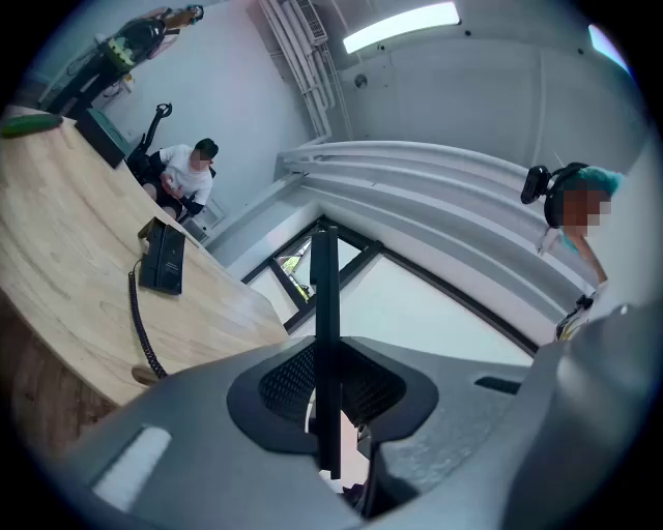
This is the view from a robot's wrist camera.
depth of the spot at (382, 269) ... 4.3 feet.
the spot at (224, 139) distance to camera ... 5.2 feet.
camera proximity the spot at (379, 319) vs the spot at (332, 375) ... The spot at (332, 375).
